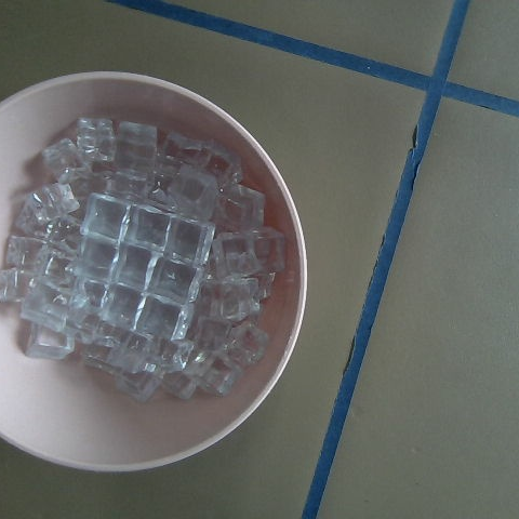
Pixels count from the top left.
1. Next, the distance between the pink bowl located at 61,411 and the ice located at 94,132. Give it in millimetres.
163
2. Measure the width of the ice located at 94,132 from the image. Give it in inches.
0.9
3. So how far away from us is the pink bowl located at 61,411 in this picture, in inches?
11.5
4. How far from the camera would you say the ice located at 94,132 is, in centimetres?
28.9
